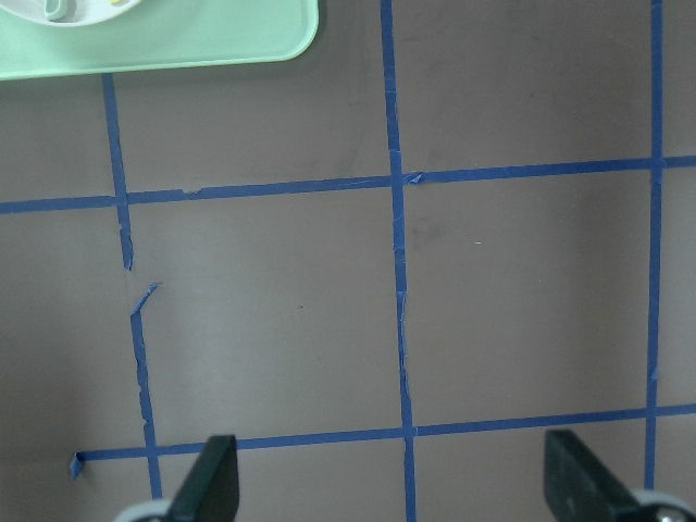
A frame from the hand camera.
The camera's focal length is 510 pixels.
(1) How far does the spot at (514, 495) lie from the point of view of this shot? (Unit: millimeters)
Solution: 495
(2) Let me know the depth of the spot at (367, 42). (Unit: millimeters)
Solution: 432
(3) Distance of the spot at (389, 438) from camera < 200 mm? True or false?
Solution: False.
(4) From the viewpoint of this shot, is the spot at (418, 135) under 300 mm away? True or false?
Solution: False.
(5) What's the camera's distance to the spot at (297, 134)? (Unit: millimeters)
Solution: 441
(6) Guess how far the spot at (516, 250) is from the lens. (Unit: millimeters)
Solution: 461
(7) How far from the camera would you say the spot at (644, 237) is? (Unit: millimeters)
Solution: 463
